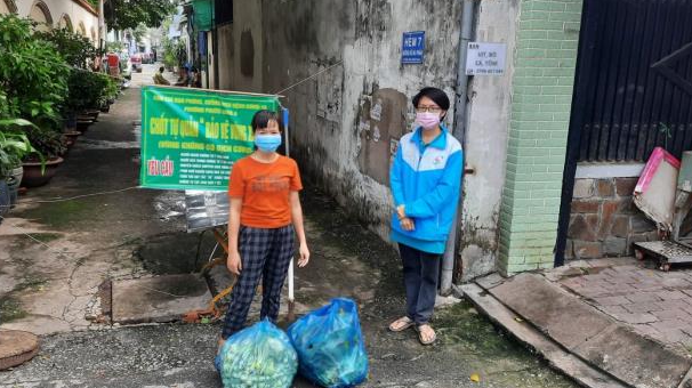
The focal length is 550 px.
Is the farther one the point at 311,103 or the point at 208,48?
the point at 208,48

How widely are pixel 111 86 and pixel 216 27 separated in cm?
543

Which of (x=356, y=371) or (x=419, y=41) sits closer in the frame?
(x=356, y=371)

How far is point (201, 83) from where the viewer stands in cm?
2433

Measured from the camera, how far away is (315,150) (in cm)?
809

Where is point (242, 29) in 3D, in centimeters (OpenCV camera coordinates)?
(-251, -401, 1326)

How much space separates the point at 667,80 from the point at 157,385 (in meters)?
4.72

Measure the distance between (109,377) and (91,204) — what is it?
14.0ft

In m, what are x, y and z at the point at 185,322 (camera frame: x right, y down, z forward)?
(-1.19, 0.95, 4.09)

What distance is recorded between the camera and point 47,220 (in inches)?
249

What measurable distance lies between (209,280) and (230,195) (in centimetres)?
178

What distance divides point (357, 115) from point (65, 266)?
11.2 ft

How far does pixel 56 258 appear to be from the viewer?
5.22m

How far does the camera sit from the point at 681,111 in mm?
4939

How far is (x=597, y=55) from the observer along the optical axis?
4.56m

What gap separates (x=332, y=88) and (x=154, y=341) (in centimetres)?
433

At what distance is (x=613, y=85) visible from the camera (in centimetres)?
468

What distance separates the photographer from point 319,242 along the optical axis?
6.04 m

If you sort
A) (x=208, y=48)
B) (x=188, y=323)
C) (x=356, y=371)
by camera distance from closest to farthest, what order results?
1. (x=356, y=371)
2. (x=188, y=323)
3. (x=208, y=48)

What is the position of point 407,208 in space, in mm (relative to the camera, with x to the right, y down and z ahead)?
(412, 96, 3728)

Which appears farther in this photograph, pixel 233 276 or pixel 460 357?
pixel 233 276

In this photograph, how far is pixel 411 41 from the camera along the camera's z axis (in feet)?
16.6

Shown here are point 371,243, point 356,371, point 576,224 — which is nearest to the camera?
point 356,371
